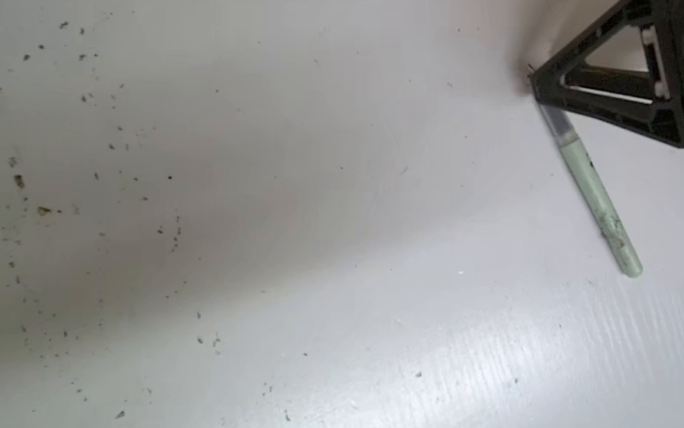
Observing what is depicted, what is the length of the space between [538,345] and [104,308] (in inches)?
7.88

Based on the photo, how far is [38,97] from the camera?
0.721 feet

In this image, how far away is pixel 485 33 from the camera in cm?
25.0

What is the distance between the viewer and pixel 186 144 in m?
0.227

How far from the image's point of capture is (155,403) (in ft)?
0.730

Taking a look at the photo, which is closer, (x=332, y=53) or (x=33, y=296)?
(x=33, y=296)

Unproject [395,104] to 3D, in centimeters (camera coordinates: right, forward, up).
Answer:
(2.8, 24.2, 5.1)

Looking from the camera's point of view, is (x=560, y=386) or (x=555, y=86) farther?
(x=560, y=386)

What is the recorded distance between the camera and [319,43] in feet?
0.778

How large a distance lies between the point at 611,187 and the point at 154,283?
0.769ft

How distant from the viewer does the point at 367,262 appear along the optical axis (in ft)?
0.778

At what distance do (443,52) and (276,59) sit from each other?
0.273ft

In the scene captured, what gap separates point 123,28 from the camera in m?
0.225

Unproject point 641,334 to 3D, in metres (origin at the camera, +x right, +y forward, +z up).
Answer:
(0.170, 0.259, -0.064)

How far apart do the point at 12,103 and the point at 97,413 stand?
4.68 inches

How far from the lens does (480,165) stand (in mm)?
247

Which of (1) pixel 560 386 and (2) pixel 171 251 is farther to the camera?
(1) pixel 560 386

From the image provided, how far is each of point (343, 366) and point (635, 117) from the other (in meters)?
0.166

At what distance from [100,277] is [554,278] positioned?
21.1cm

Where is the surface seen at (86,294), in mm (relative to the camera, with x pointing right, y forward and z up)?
(-99, 220, -29)

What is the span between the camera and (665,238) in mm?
264
